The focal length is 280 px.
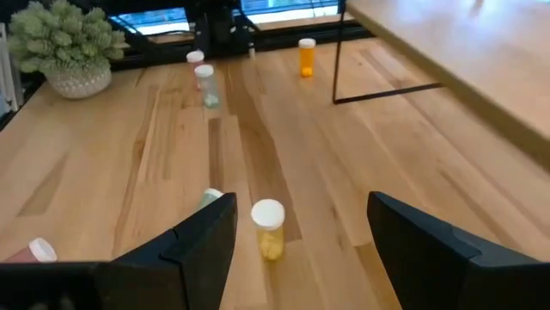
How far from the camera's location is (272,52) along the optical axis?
0.598m

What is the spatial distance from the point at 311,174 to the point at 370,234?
0.318 feet

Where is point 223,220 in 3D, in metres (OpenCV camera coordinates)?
(-0.017, 0.020, 0.086)

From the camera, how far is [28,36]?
1.291 feet

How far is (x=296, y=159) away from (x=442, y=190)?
17.0 centimetres

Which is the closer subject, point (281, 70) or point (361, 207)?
point (361, 207)

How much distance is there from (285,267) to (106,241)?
0.597ft

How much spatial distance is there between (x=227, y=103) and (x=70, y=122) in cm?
24.6

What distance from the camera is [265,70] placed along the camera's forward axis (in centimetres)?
53.6

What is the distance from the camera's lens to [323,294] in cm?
23.3

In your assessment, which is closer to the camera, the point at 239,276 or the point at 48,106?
the point at 239,276

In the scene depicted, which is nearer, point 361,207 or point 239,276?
point 239,276

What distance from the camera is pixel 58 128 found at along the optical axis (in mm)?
421

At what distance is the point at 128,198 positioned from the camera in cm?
31.7

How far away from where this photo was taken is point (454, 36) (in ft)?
0.813

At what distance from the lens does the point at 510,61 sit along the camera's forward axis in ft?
0.687

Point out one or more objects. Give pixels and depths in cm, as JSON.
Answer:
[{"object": "upright yellow bottle", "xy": [267, 226], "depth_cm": 21.5}]

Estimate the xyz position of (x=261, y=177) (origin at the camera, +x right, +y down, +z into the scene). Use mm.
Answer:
(-22, 27, 333)
